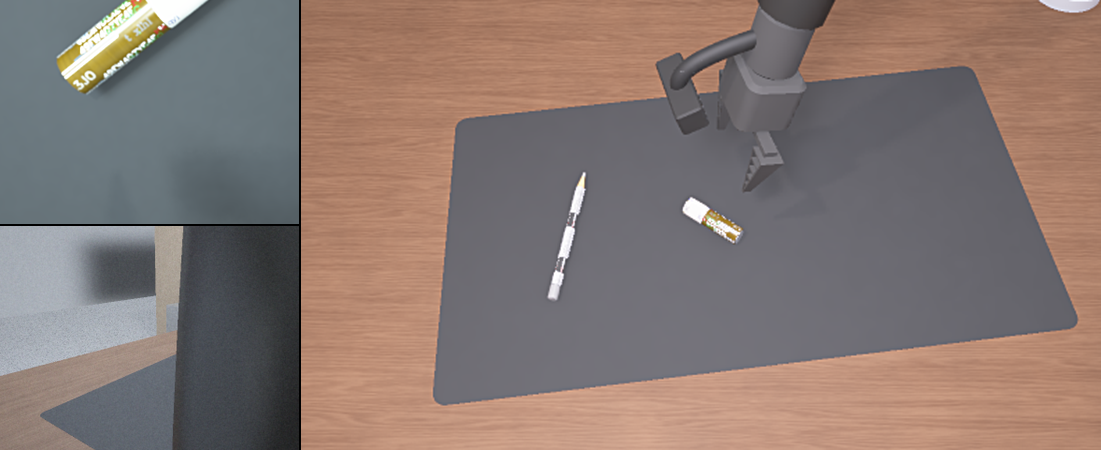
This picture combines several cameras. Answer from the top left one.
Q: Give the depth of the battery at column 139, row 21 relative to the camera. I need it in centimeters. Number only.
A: 15
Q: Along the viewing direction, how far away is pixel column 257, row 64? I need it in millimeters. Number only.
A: 172
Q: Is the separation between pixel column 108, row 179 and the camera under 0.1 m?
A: no
